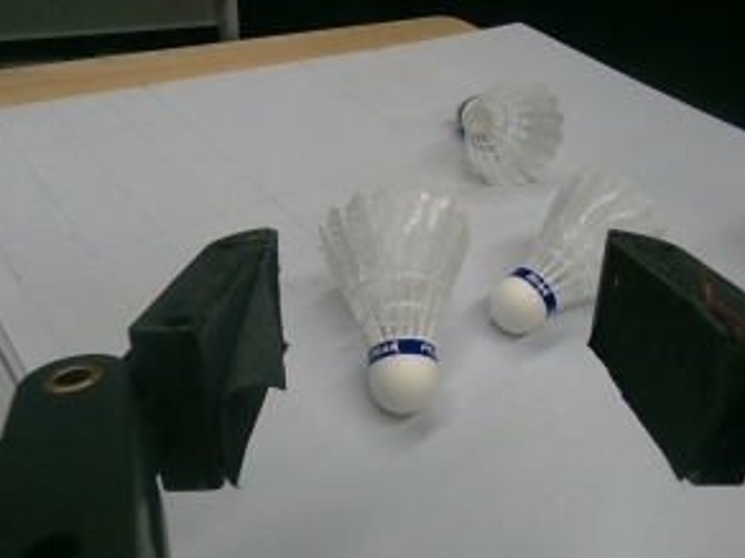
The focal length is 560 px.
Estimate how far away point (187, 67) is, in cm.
43.5
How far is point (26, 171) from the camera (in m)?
0.275
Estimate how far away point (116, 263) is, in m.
0.240
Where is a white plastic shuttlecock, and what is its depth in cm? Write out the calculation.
Location: (552, 284)
Endpoints: (496, 322), (632, 191)
Size in pixels = √((632 − 496)² + (322 − 191)²) = 189 px
Real size ≈ 8.3 cm
Distance from the camera = focal length × real size / size in pixels = 560 × 8.3 / 189 = 24.6 cm
